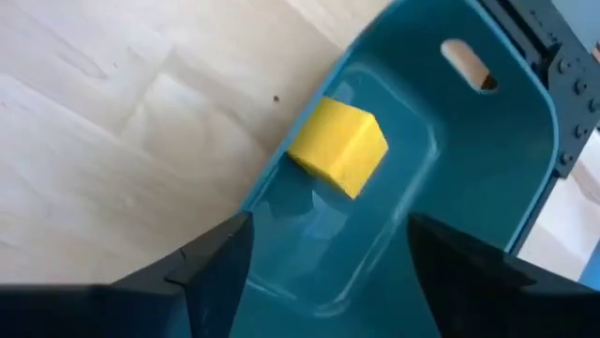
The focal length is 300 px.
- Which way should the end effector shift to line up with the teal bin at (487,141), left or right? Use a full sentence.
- The lateral correction needed for the teal bin at (487,141) is to the right.
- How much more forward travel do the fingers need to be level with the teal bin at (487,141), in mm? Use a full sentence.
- The gripper's remaining advance to be level with the teal bin at (487,141) is 54 mm.
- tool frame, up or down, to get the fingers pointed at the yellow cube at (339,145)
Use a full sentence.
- For pointing at the yellow cube at (339,145), the required vertical shift in the gripper's frame is up.
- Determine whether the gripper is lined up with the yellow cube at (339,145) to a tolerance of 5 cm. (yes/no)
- yes
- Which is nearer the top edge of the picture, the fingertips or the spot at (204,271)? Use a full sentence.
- The fingertips are closer to the top edge than the spot at (204,271).
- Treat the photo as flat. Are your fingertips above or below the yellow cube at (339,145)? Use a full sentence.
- In the photo, the fingertips are below the yellow cube at (339,145).
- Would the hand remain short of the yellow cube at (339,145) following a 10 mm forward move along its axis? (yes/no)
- yes
